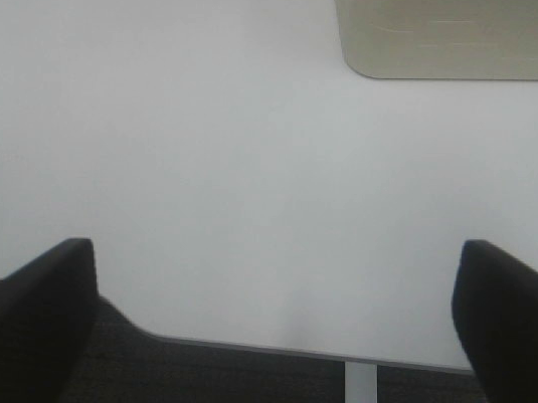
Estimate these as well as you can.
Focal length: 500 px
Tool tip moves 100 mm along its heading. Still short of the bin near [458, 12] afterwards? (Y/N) Y
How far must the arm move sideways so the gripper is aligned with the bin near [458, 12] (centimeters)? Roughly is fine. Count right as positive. 13
